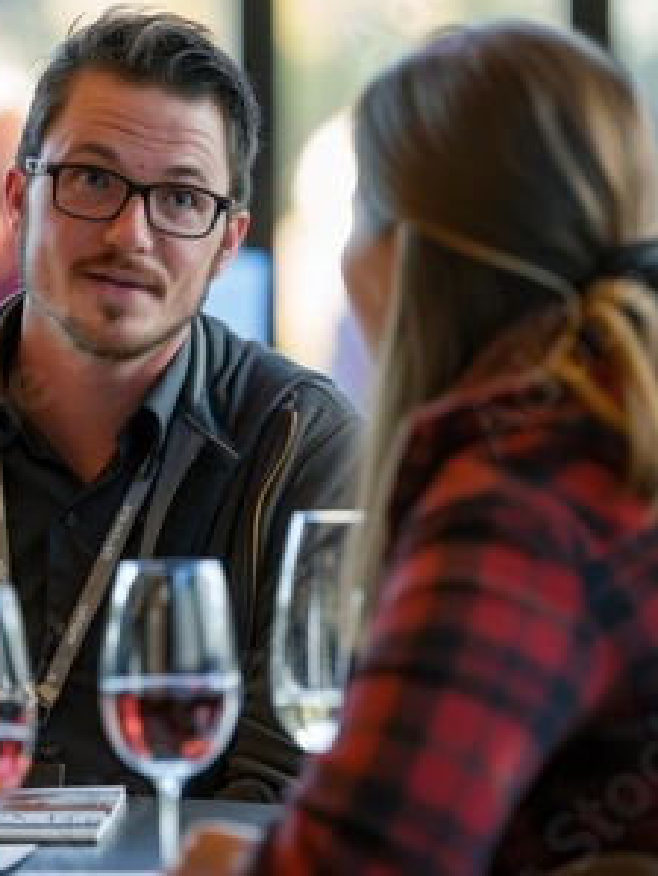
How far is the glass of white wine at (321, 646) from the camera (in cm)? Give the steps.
Endpoints: (324, 509), (308, 753)
Actual span ~ 18.3 cm
Span in the image = sqrt((324 - 308)**2 + (753 - 509)**2) = 245 px
Focal length ~ 4850 px
Distance = focal length * actual span / span in the image = 4850 * 18.3 / 245 = 362.3 cm
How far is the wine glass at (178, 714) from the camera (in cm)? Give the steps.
Endpoints: (170, 558), (170, 871)
Actual span ~ 22.1 cm
Span in the image = 871 - 558 = 313 px
Distance = focal length * actual span / span in the image = 4850 * 22.1 / 313 = 342.4 cm
